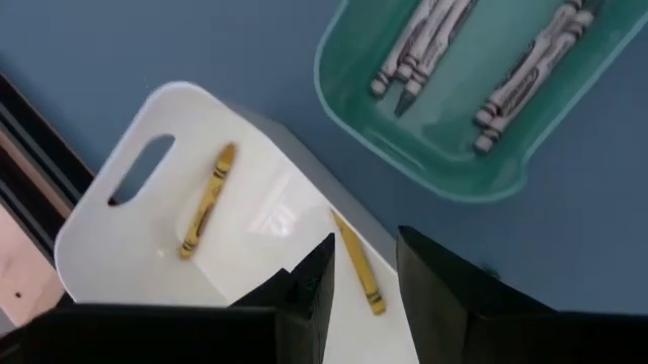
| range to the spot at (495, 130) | 7 in |
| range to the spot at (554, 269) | 7 in |
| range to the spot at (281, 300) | 2 in |
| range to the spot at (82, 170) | 11 in |
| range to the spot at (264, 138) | 6 in |
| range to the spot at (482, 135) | 7 in |
